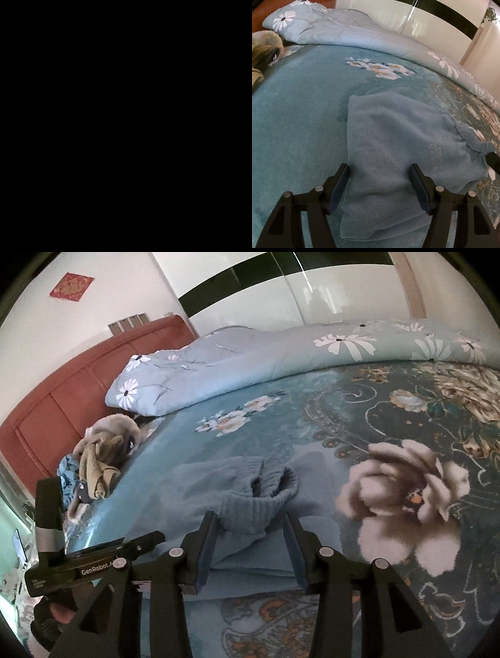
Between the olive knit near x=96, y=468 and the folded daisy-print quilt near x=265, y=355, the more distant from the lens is the folded daisy-print quilt.
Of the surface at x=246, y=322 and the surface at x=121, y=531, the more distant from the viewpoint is the surface at x=246, y=322.
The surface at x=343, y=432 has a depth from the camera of 0.243 m.
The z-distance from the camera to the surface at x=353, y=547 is 0.133 m.
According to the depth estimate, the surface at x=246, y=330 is 1.252 m from the camera.
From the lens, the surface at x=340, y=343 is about 0.397 m away.
